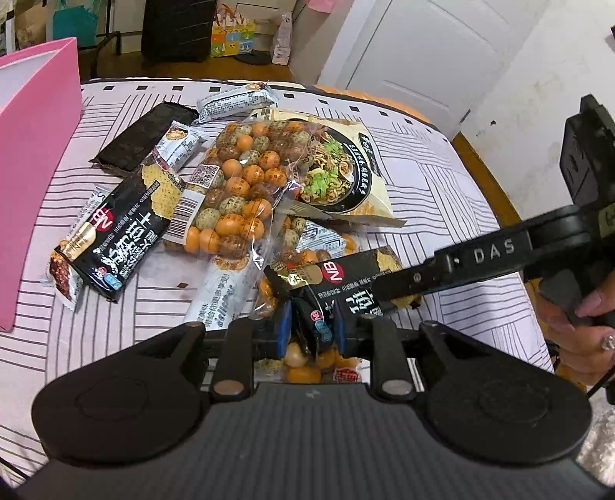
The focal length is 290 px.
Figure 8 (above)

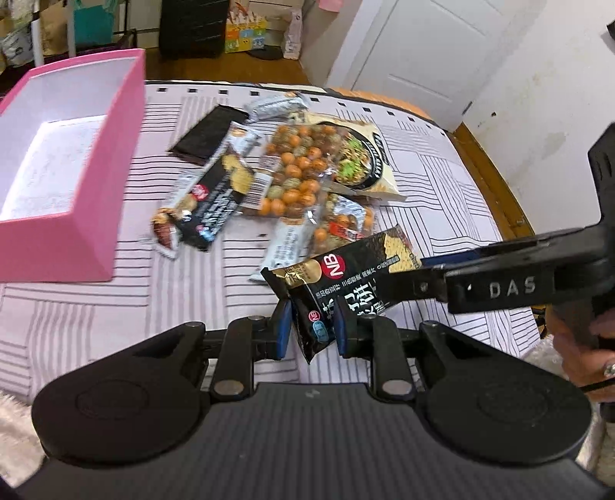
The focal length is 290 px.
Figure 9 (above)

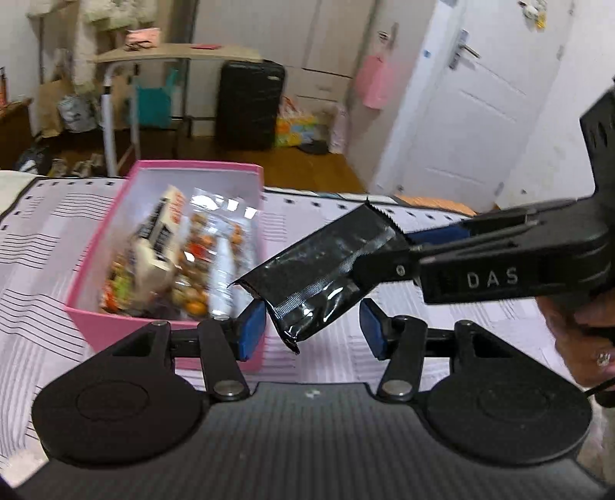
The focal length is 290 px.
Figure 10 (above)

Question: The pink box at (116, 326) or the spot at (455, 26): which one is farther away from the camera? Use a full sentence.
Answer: Checking the pink box at (116, 326) against the spot at (455, 26), the farther from the camera turns out to be the spot at (455, 26).

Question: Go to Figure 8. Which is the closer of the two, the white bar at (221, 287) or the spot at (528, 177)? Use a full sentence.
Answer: Between the white bar at (221, 287) and the spot at (528, 177), the one more in the foreground is the white bar at (221, 287).

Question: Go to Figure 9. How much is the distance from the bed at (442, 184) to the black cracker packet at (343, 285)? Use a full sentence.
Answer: The bed at (442, 184) and the black cracker packet at (343, 285) are 375 millimeters apart.

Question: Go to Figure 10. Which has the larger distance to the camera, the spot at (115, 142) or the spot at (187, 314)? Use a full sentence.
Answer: Seen from the camera, of the spot at (115, 142) and the spot at (187, 314) the further one is the spot at (115, 142).

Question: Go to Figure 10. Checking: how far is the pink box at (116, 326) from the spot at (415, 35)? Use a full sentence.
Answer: In the real scene, the pink box at (116, 326) and the spot at (415, 35) are separated by 1526 millimeters, point to point.

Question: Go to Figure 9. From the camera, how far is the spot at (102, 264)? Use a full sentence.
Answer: The range from the camera to the spot at (102, 264) is 205 millimeters.

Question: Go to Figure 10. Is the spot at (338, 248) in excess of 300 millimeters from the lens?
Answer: No.

